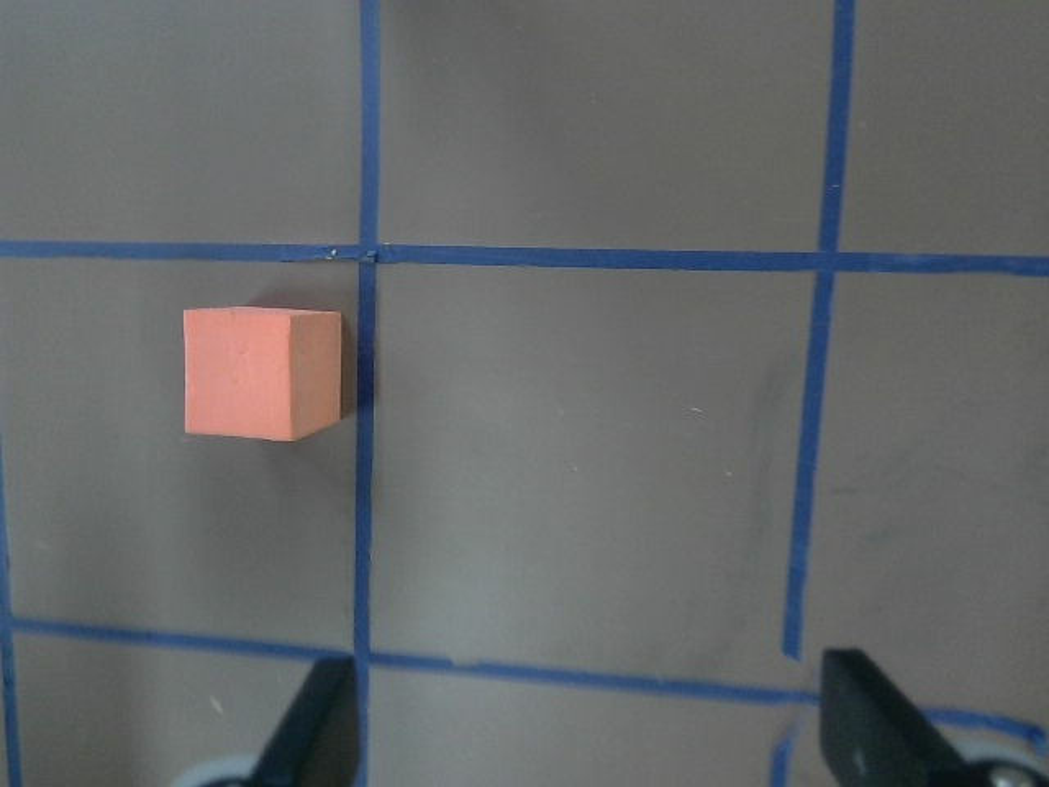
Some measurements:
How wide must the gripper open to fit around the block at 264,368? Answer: Approximately 78 millimetres.
